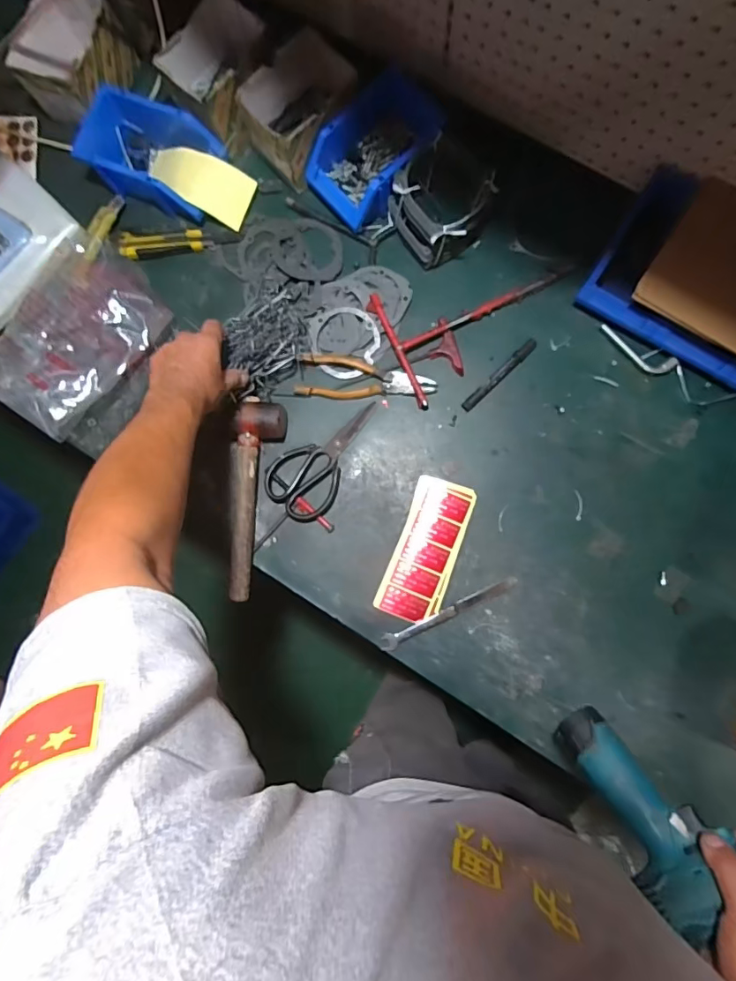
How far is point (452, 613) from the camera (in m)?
0.671
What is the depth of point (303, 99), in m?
0.653
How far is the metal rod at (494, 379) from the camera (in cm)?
69.3
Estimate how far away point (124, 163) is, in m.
0.680
